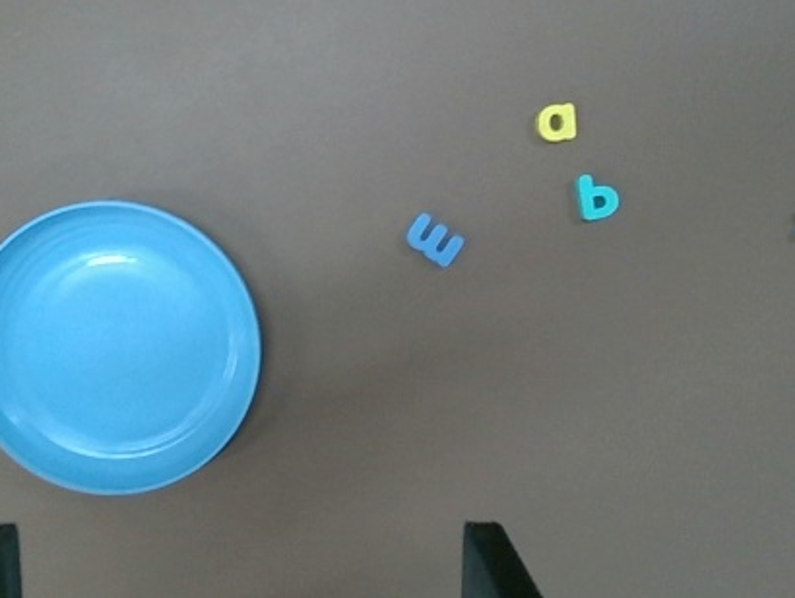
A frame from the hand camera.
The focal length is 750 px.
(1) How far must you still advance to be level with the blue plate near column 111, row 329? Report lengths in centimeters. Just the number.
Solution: 35
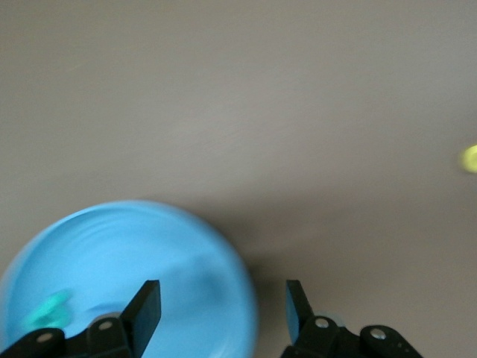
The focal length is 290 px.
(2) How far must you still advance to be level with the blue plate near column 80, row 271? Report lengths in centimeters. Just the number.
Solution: 8
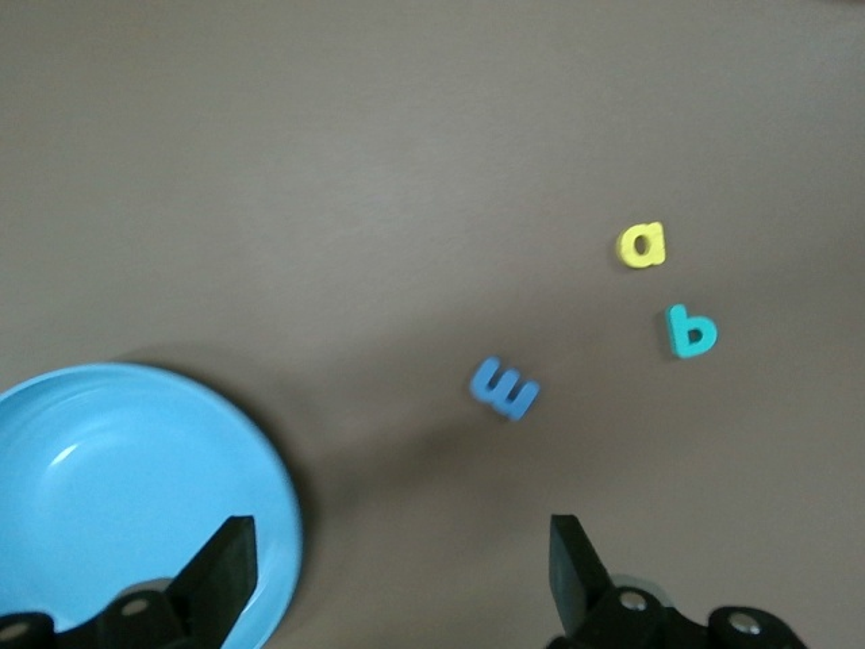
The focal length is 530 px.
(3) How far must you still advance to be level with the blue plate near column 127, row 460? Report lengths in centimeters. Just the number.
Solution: 13
